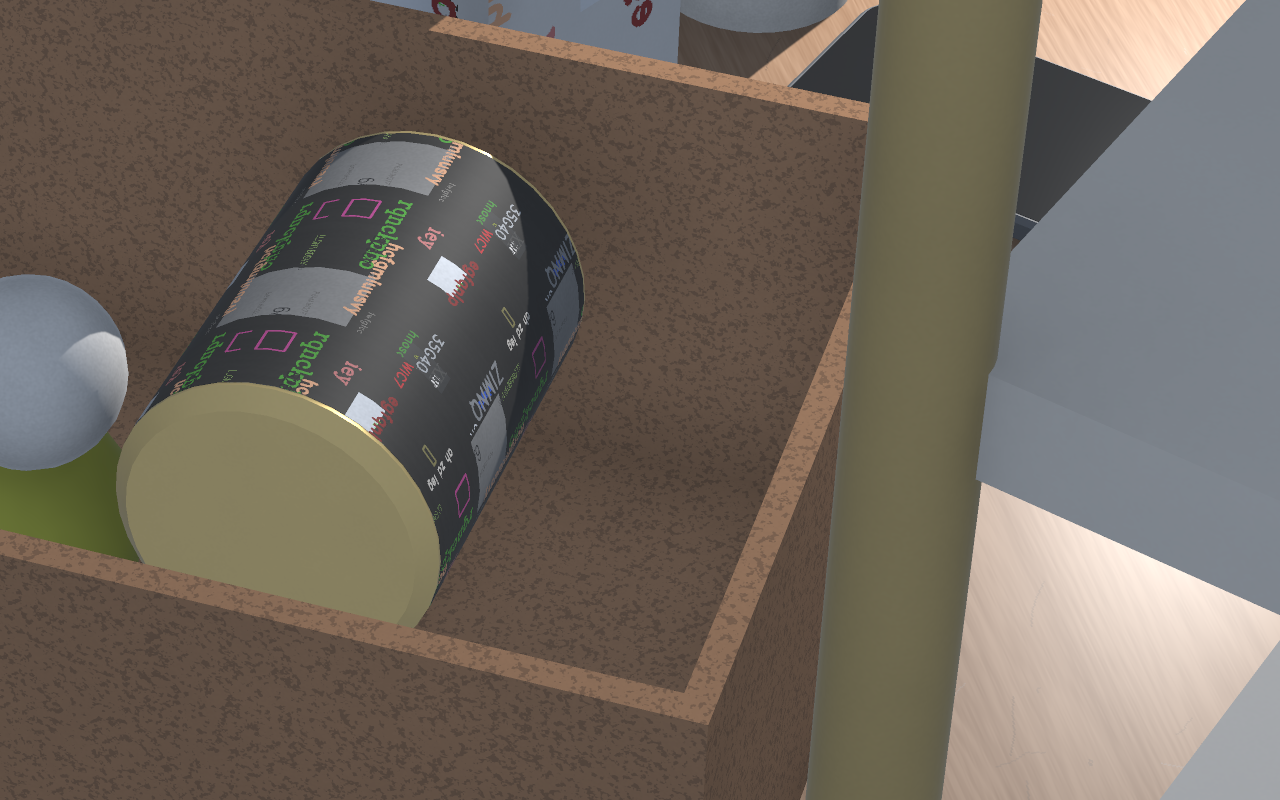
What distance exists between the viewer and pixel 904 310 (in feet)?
1.422

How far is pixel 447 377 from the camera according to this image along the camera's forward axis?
0.831m

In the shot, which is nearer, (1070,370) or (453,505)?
(1070,370)

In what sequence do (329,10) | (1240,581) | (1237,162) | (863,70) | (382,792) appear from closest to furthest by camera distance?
(1240,581), (1237,162), (382,792), (329,10), (863,70)

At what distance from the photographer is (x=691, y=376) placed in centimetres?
94.1

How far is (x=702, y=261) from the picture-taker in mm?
917

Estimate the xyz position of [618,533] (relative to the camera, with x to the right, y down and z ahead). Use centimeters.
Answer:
(-0.5, 3.3, 94.2)

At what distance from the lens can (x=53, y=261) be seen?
980mm

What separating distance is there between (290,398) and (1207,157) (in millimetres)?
359

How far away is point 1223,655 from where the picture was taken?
92.1 cm

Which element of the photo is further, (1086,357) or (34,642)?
(34,642)

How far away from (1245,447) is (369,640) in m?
0.335

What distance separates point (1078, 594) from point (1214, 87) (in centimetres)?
45.8

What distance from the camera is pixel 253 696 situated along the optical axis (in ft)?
2.511

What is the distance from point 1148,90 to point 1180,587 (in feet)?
0.662

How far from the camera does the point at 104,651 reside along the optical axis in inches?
30.31

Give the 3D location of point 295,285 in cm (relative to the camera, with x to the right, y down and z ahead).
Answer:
(-7.5, -2.5, 83.6)
